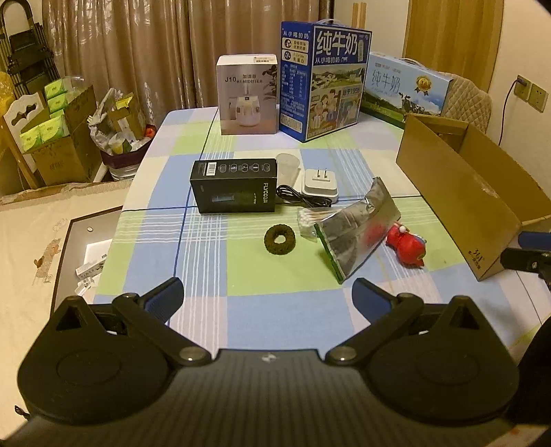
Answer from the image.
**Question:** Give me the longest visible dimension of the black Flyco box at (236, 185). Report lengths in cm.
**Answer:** about 12.5cm

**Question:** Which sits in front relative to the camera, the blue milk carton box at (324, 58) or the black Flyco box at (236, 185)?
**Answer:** the black Flyco box

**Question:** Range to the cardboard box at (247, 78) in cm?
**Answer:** about 50.3cm

